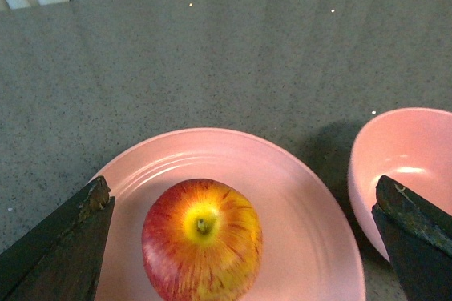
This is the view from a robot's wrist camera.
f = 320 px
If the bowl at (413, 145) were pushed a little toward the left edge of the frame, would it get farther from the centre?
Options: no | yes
no
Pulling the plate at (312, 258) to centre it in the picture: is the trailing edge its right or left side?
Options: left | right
right
